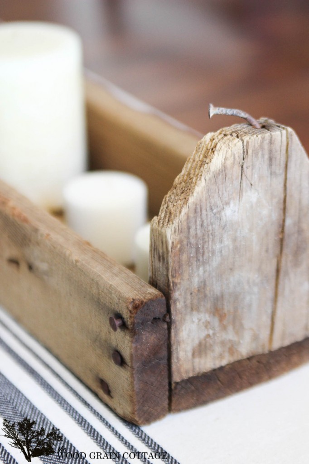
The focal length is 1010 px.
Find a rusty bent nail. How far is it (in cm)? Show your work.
Position in the image: (233, 113)
Edge pixels: (209, 108), (259, 124)
Size in the image = √((259 - 209)² + (124 - 108)²) = 52 px
Real size ≈ 3.1 cm
Depth = focal length · real size / size in the image = 1010 · 3.1 / 52 = 60.2 cm
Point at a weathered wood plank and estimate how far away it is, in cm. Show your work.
Position in the image: (226, 248)
Edge pixels: (208, 370), (245, 125)
Size in the image = √((245 - 208)² + (370 - 125)²) = 248 px
Real size ≈ 14.9 cm
Depth = focal length · real size / size in the image = 1010 · 14.9 / 248 = 60.7 cm
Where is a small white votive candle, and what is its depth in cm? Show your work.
Position in the image: (107, 210)
Edge pixels: (84, 172), (133, 261)
Size in the image = √((133 - 84)² + (261 - 172)²) = 102 px
Real size ≈ 7.6 cm
Depth = focal length · real size / size in the image = 1010 · 7.6 / 102 = 75.3 cm
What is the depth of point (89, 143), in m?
0.882
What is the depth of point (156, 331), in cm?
59.5
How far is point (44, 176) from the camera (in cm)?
81.5
